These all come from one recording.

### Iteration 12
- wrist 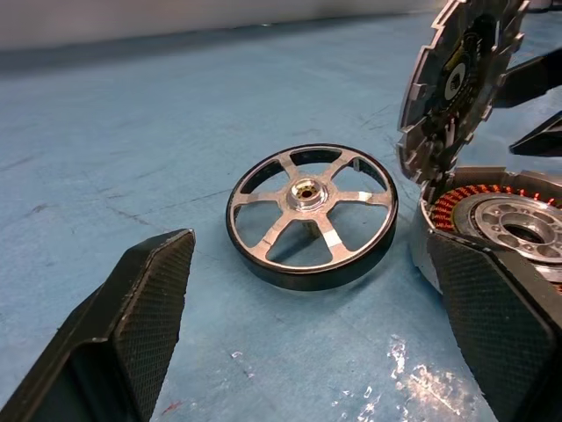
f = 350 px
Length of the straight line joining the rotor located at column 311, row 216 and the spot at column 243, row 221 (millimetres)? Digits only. 48

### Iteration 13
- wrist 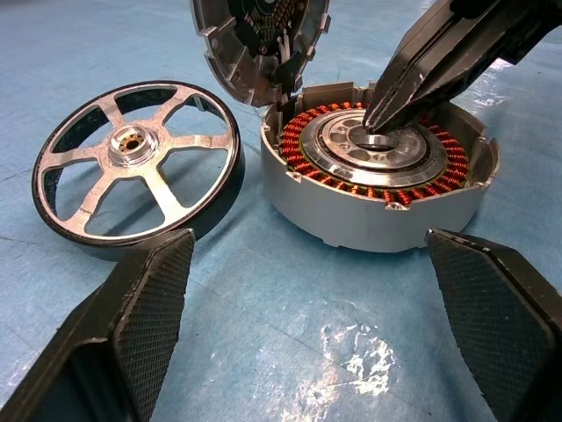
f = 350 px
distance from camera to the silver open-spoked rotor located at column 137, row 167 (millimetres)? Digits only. 132
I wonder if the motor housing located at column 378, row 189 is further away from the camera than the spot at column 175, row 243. yes
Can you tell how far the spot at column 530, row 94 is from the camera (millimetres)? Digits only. 242
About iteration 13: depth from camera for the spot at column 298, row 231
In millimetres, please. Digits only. 144

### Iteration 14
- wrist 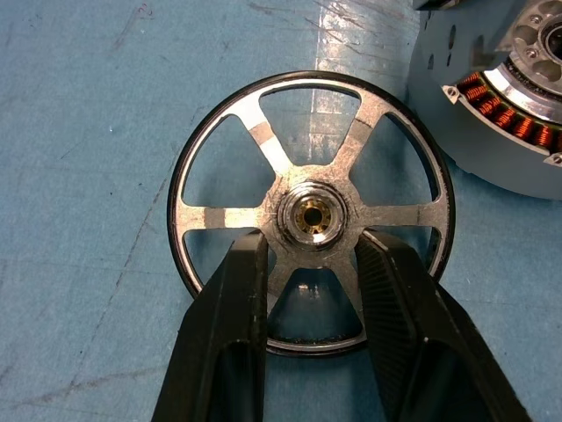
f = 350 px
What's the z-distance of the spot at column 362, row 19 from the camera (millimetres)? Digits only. 149
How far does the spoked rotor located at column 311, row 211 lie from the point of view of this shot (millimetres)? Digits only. 96
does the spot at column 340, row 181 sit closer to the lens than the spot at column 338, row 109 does yes

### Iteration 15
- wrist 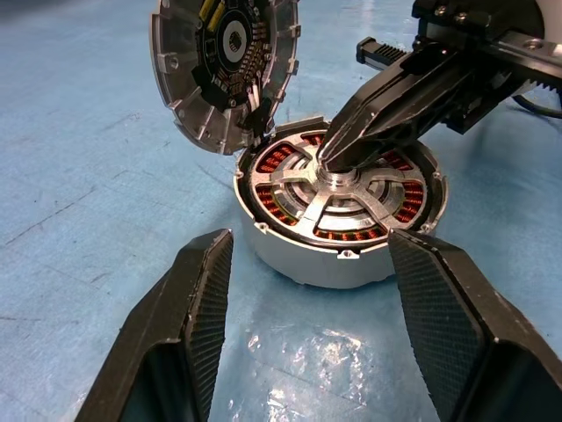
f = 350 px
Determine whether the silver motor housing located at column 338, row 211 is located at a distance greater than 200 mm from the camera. no
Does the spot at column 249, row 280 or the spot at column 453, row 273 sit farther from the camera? spot at column 249, row 280
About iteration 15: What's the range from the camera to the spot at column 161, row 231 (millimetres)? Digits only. 173
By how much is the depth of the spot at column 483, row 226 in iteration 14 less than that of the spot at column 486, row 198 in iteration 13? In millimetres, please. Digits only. 40
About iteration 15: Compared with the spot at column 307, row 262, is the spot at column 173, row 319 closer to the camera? yes
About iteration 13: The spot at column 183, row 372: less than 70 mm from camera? no
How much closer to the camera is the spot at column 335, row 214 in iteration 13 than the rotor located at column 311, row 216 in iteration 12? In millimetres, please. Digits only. 47
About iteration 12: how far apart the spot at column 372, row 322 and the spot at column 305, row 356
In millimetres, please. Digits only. 33
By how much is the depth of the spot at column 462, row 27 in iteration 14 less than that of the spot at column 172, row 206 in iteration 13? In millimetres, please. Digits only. 50
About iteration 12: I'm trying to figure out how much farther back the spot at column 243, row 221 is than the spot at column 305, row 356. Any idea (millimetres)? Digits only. 61
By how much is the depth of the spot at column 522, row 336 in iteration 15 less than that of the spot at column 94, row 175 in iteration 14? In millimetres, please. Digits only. 75
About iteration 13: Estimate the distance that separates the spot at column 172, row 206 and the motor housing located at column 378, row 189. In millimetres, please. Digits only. 74
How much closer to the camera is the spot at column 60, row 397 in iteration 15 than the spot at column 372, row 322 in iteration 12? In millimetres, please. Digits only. 26
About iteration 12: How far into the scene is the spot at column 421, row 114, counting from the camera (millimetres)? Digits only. 140
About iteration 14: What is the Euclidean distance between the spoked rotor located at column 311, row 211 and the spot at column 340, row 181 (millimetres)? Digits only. 12
